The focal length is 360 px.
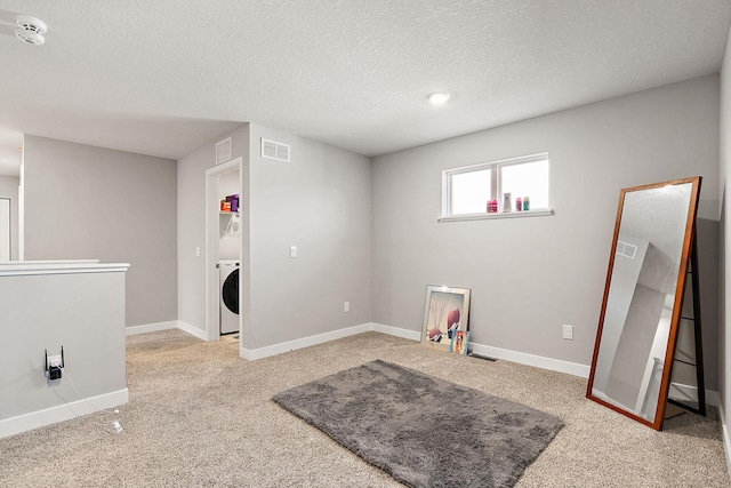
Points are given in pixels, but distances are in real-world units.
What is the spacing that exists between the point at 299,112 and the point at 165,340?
3.24 m

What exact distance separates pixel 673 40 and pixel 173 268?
5.73 metres

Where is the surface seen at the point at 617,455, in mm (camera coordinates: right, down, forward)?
(1369, 1148, 1944)

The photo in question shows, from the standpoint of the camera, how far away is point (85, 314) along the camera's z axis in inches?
97.0

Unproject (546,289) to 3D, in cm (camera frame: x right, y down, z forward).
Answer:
(171, 43, 338)

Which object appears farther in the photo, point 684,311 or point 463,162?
point 463,162

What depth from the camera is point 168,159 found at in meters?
5.14

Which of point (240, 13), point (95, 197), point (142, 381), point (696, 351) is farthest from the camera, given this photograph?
point (95, 197)

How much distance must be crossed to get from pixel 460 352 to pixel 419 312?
0.77 metres

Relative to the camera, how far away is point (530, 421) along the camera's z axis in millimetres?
2291

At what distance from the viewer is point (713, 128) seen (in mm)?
2570

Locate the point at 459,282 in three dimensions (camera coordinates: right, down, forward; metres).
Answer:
(1.06, 0.44, 4.03)

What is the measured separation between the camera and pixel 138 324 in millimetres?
4809

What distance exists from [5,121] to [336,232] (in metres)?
3.51

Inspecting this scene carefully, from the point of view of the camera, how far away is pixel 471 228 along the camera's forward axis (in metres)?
3.91

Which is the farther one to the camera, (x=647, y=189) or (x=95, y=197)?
(x=95, y=197)

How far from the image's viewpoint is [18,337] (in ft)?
7.28

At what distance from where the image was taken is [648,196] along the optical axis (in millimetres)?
2619

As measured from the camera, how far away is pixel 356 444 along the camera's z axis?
2035 mm

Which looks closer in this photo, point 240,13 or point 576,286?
point 240,13

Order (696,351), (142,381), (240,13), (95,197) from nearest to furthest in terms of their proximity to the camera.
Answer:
(240,13) < (696,351) < (142,381) < (95,197)

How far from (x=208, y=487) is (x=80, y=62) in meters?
2.73

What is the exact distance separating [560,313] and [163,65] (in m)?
3.78
